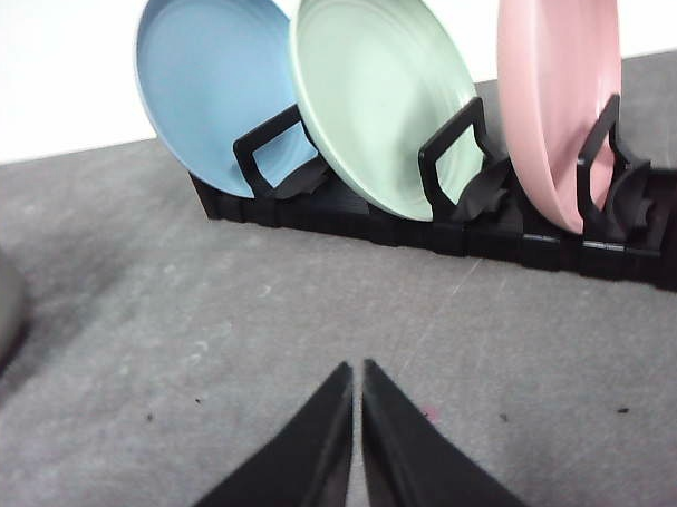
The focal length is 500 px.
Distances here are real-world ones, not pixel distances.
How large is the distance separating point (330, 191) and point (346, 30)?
0.15 meters

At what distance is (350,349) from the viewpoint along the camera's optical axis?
0.999ft

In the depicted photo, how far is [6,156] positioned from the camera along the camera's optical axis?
868mm

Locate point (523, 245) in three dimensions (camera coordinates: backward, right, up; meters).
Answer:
(-0.324, 0.120, 0.005)

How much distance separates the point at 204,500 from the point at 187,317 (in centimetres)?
31.5

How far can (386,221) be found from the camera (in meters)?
0.38

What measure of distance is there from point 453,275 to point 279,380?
0.14 metres

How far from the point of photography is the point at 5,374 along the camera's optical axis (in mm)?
363

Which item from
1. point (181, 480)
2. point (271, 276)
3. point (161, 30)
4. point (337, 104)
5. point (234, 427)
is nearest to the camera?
point (181, 480)

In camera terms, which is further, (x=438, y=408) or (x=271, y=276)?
(x=271, y=276)

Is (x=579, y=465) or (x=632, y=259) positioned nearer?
(x=579, y=465)

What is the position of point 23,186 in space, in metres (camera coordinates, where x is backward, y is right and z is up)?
(-0.729, -0.442, 0.094)

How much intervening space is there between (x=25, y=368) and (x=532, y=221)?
14.37 inches

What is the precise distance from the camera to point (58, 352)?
37.2 cm

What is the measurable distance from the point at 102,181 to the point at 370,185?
1.547ft

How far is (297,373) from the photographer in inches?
11.69

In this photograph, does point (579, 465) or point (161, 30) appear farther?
point (161, 30)

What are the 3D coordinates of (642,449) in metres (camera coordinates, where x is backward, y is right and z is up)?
(-0.212, 0.130, -0.084)

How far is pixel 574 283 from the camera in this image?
0.31 m

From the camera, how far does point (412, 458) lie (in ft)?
0.26

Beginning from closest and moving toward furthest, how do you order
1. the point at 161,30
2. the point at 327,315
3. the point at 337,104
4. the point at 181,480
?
1. the point at 181,480
2. the point at 327,315
3. the point at 337,104
4. the point at 161,30

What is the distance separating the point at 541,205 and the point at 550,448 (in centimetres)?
12.5

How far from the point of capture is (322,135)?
308 mm
